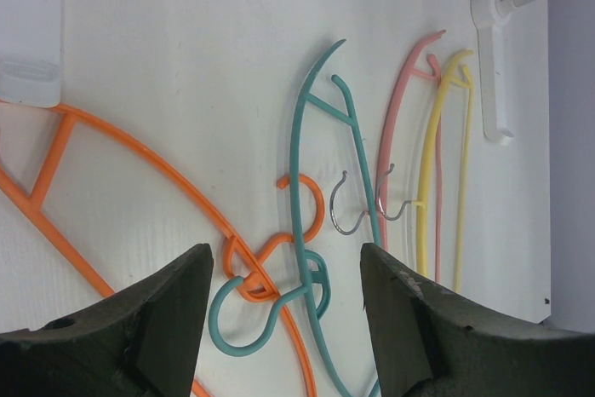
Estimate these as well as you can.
[request] Lateral shift needed to align the end effector with the small metal hook near x=346, y=232 in metres? Digits only. Use signs: + is right.
[reply] 0.054
[request] Robot self-check: advance 0.06 m in gripper direction; still short of the small metal hook near x=346, y=232?
[reply] yes
